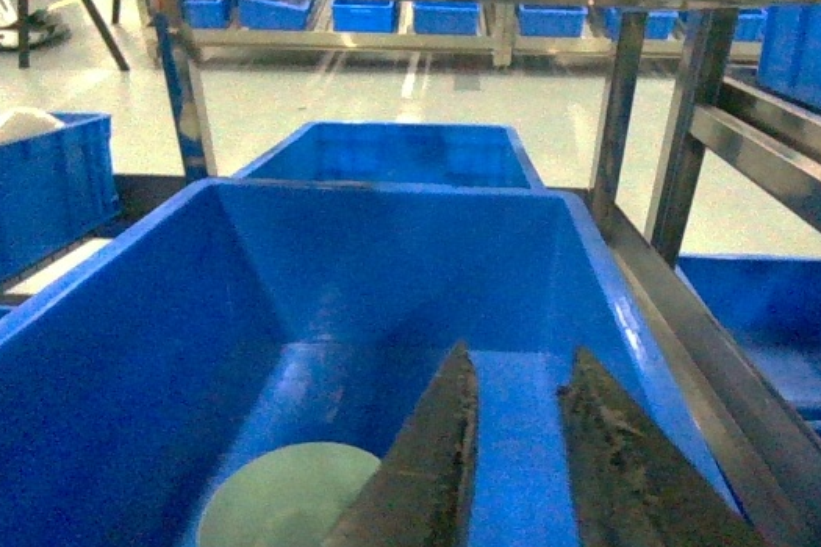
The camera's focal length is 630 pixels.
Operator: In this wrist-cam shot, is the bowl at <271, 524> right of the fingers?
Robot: No
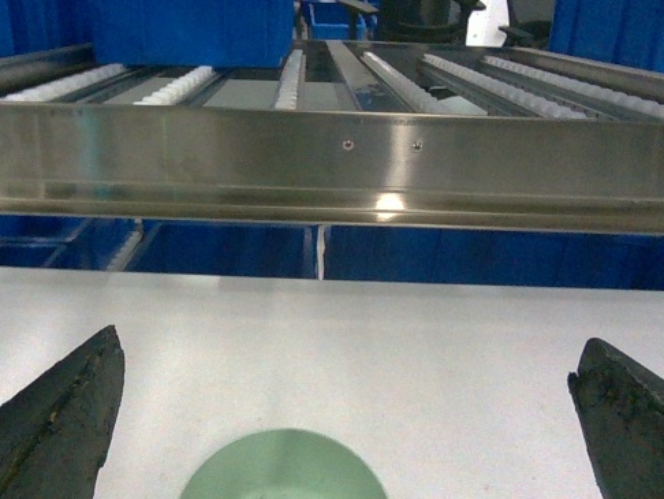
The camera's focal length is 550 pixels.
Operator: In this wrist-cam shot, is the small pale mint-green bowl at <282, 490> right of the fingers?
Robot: No
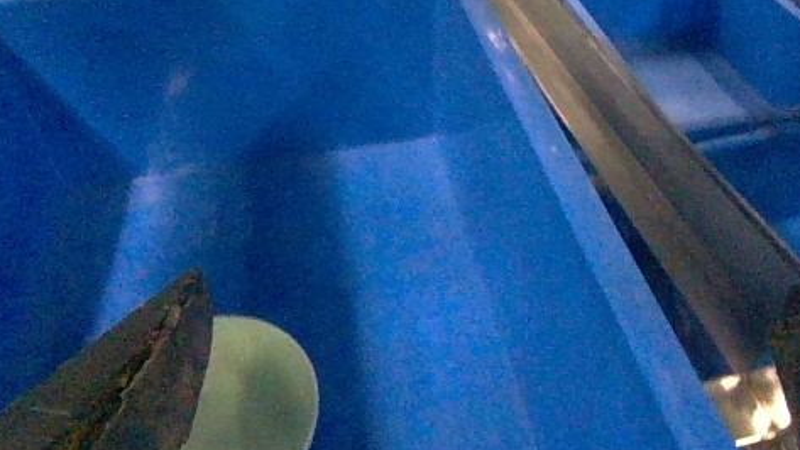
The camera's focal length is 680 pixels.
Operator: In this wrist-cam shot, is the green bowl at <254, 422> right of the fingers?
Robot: No
